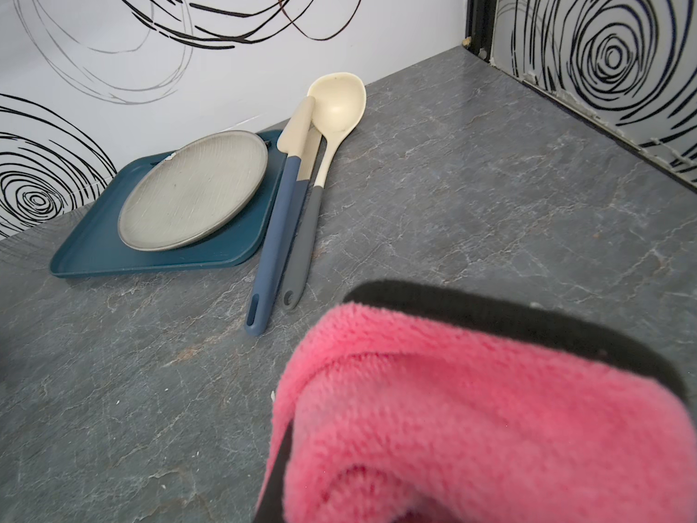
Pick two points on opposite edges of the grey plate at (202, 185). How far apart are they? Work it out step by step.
Actual size ≈ 20.1 cm
Edges: (121, 240), (265, 144)
Apparent size = sqrt((265 - 121)^2 + (240 - 144)^2) = 173 px
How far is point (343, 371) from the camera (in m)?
0.07
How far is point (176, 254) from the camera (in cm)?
34.7
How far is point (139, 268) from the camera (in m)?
0.34
